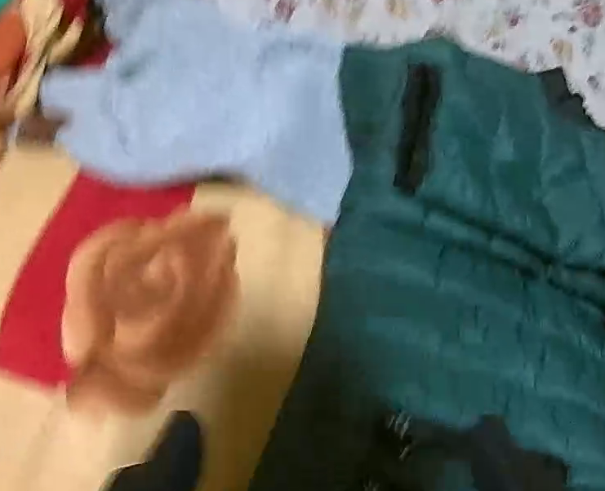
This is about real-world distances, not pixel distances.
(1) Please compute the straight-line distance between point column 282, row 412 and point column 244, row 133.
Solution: About 18.1 cm
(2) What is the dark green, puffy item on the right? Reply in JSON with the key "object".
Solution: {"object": "quilted jacket"}
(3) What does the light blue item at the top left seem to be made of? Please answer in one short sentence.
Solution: It seems to be made of soft fabric.
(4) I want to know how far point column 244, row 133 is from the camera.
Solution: About 31.7 cm
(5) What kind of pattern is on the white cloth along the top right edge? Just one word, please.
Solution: Floral
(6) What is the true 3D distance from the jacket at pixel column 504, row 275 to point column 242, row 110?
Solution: About 20.8 cm
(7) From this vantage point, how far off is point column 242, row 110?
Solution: About 34.2 cm
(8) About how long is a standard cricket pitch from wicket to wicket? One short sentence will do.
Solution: A cricket pitch is about 20 metres long from wicket to wicket.
